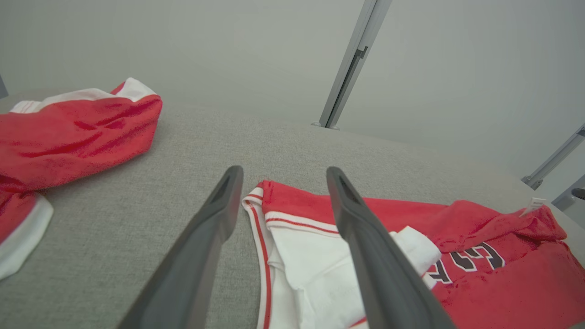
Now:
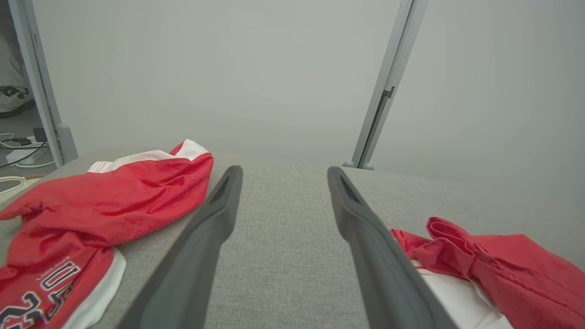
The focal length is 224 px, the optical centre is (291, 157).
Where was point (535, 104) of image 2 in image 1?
[496, 78]
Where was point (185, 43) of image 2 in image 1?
out of view
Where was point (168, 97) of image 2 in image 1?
[116, 35]
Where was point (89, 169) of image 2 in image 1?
[13, 109]
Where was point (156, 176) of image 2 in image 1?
[91, 118]
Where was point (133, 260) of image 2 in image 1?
[62, 208]
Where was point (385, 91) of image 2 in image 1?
[358, 50]
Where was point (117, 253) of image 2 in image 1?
[40, 199]
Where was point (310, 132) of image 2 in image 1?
[278, 88]
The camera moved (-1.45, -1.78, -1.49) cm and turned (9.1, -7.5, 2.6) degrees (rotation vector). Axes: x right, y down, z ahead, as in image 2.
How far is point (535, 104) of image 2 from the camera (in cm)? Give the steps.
Match in image 1: (496, 78)
Lens distortion: too large to triangulate
Estimated depth ≈ 68.2 cm
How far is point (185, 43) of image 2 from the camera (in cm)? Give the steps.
Match in image 1: out of view, so can't triangulate
Estimated depth ≈ 61.2 cm
